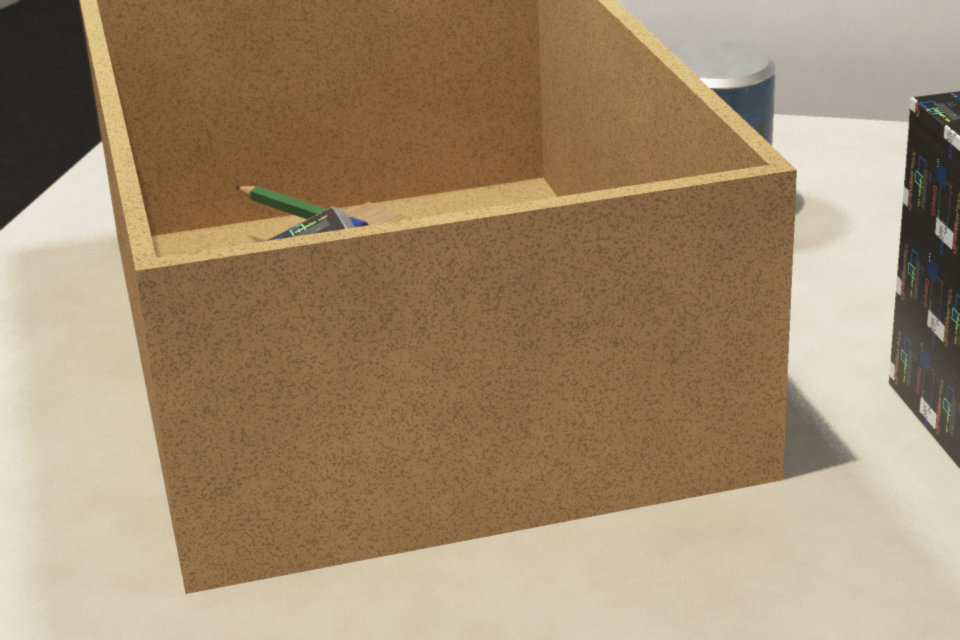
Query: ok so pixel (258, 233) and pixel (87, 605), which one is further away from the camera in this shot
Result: Comparing pixel (258, 233) with pixel (87, 605), the object at greater depth is pixel (258, 233).
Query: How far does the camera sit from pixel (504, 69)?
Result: Relative to the camera, pixel (504, 69) sits at a depth of 1.176 meters.
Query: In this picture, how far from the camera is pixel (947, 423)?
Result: Seen from the camera, pixel (947, 423) lies at a depth of 0.898 meters.
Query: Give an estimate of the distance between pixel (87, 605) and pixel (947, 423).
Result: The real-world distance between pixel (87, 605) and pixel (947, 423) is approximately 0.433 meters.
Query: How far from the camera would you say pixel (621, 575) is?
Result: Relative to the camera, pixel (621, 575) sits at a depth of 0.827 meters.
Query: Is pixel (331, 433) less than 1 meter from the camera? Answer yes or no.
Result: Yes.
